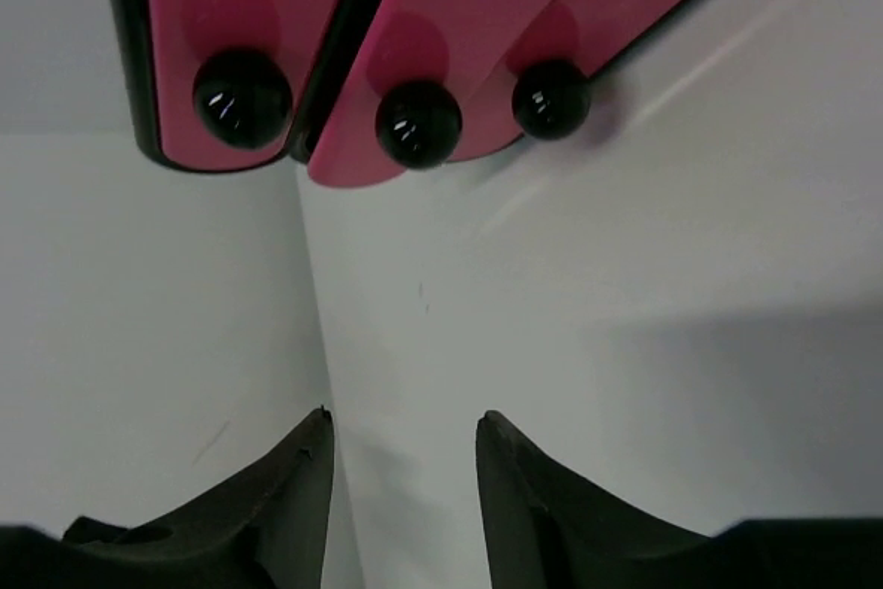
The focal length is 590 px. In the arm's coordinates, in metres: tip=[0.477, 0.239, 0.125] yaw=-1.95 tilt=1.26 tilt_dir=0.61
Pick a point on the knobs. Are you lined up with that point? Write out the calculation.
Knobs: pixel (419, 124)
Spot straight below the gripper: (768, 354)
Offset right in the picture ≈ -0.067 m
Offset up in the picture ≈ 0.073 m
Picture right, in the arm's axes = (cos(yaw), sin(yaw)) = (cos(-1.95), sin(-1.95)) = (-0.370, -0.929)
Picture up, in the arm's axes = (-sin(yaw), cos(yaw)) = (0.929, -0.370)
Move = offset right × picture right + offset up × picture up = -0.067 × (-0.370, -0.929) + 0.073 × (0.929, -0.370) = (0.093, 0.035) m
Goal = tip + move = (0.477, 0.239) + (0.093, 0.035) = (0.570, 0.274) m
Distance to move = √(0.093² + 0.035²) = 0.099 m
Lined up (within 0.02 m)? 0.099 ≥ 0.02, so no
